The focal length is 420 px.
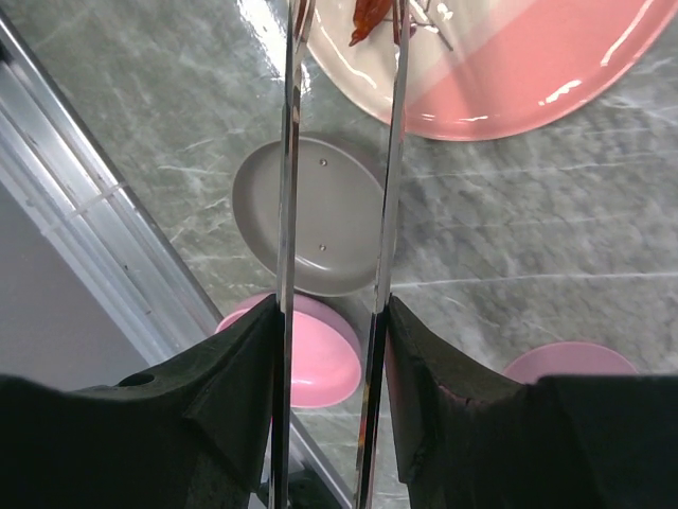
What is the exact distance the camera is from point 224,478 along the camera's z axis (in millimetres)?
81

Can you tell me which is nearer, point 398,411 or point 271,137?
point 398,411

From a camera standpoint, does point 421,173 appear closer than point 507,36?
No

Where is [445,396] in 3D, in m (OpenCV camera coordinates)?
(0.015, 0.021, 0.062)

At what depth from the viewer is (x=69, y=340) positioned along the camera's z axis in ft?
1.243

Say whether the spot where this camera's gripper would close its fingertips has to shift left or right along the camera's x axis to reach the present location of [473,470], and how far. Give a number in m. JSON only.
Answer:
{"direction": "right", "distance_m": 0.021}

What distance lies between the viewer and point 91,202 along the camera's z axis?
31.6 centimetres

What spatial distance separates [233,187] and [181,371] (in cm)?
19.5

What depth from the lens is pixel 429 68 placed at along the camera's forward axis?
0.235 m

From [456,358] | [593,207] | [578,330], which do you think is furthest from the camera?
[578,330]

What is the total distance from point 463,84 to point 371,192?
82mm

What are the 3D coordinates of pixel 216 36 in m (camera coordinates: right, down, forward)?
(-0.080, -0.132, 0.254)

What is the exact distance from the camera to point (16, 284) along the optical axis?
0.361m

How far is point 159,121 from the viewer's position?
0.926 ft

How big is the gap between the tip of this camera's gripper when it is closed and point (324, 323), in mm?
131

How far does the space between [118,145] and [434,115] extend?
8.68 inches

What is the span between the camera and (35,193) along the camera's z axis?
320 millimetres

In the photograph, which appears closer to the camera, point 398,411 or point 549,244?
point 398,411

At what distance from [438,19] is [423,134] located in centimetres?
6.0

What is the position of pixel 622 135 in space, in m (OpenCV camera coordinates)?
(0.160, -0.068, 0.239)

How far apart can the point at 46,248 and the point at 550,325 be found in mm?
399

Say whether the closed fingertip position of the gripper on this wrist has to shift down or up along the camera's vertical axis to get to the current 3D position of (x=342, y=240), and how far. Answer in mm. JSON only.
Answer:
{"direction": "up", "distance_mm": 27}

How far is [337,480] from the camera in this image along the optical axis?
39.9 centimetres

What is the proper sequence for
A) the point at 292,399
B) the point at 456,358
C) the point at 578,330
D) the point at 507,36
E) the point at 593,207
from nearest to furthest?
the point at 456,358
the point at 507,36
the point at 593,207
the point at 578,330
the point at 292,399

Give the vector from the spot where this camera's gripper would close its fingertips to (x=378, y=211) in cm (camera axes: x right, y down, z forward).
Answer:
(2.6, -4.5, 11.9)

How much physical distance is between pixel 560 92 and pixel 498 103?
0.033 meters

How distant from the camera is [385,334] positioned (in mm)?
130
